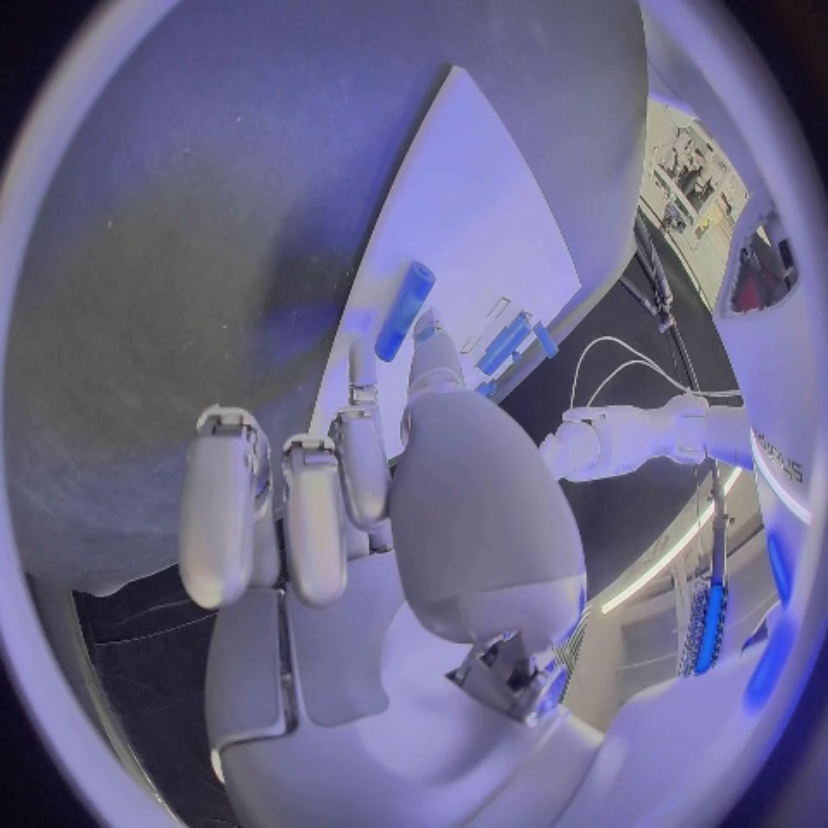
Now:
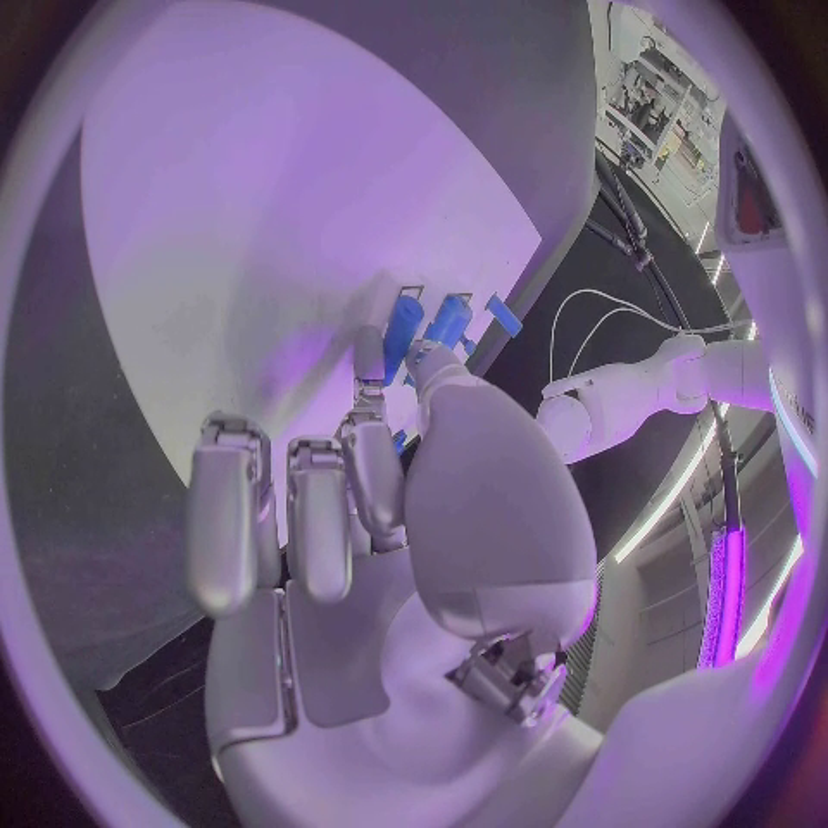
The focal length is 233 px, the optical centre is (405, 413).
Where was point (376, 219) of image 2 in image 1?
[501, 250]
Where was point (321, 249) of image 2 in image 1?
[475, 256]
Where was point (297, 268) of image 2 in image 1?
[462, 262]
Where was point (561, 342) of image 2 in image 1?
[582, 380]
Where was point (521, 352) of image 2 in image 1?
[545, 381]
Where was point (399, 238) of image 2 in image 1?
[505, 264]
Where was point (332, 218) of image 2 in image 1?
[486, 242]
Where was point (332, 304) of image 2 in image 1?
[463, 290]
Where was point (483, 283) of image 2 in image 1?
[535, 309]
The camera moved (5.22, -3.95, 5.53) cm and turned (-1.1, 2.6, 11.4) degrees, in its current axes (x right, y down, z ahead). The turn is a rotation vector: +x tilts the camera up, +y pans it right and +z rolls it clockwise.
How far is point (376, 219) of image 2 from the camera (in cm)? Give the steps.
Same point in image 1: (501, 250)
Lens distortion: too large to triangulate
Estimated depth ~ 8.3 cm
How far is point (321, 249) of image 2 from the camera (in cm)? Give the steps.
Same point in image 1: (475, 256)
Lens distortion: too large to triangulate
Estimated depth ~ 7.5 cm
